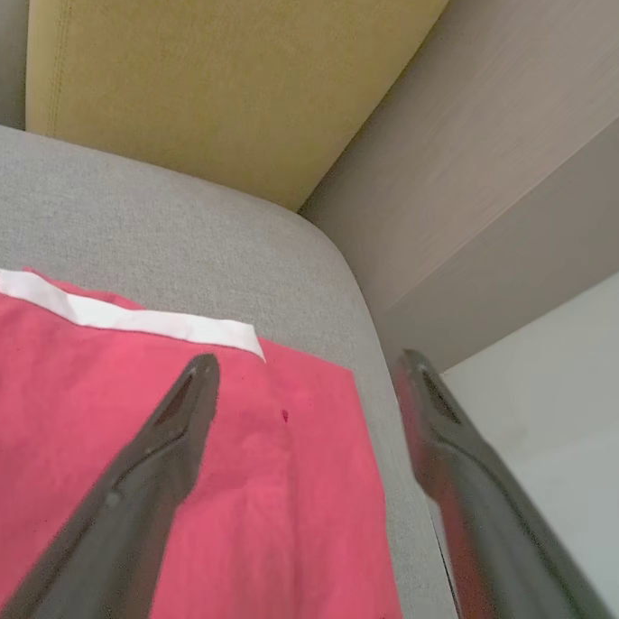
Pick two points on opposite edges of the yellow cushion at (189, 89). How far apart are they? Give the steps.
Physical span ≈ 32.4 cm
Edges: (27, 89), (387, 89)
Span in the image = 387 - 27 = 360 px
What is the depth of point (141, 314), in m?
0.251
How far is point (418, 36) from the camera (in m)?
0.371
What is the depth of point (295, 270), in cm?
39.6
